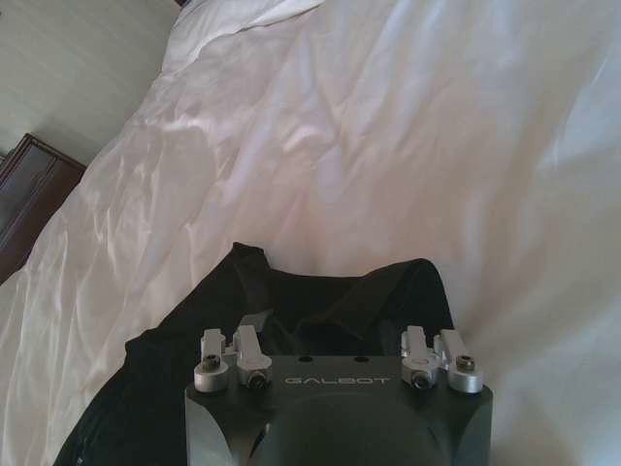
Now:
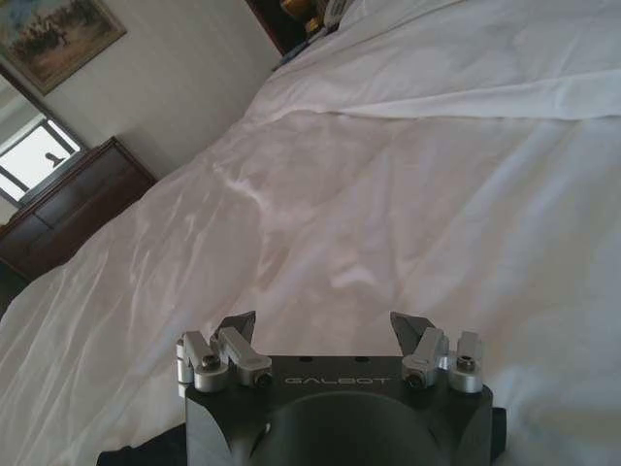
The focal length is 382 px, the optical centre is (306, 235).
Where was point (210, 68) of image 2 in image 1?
[108, 37]
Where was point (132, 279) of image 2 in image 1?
[101, 236]
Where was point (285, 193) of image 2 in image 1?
[223, 106]
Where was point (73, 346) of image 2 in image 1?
[64, 306]
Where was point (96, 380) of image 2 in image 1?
[99, 313]
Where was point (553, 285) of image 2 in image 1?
[448, 67]
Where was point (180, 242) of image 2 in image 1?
[137, 187]
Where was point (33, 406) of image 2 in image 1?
[46, 362]
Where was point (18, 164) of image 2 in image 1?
out of view
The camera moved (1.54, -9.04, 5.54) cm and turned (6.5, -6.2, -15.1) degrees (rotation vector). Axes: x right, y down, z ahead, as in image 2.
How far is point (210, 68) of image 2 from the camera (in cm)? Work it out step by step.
Same point in image 1: (108, 37)
Lens distortion: small
Corrected for the turn = (108, 37) rotated by (-6.5, 6.2, 15.1) degrees = (213, 61)
Disparity in y = 61 - 68 = -7 px, too small to triangulate
Estimated depth ≈ 319.9 cm
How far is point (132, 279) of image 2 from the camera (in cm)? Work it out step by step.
Same point in image 1: (101, 236)
Lens distortion: small
Corrected for the turn = (101, 236) rotated by (-6.5, 6.2, 15.1) degrees = (152, 232)
Disparity in y = 232 - 279 = -47 px
Pixels from centre = 232 - 235 = -3 px
Depth = (focal length · move down - pixels from centre · move ahead) / disparity = (382 · (-9.04) - (-3) · 5.54) / (-47) = (-3453.28 - (-16.62)) / (-47) = -3436.66 / (-47) = 73.1 cm
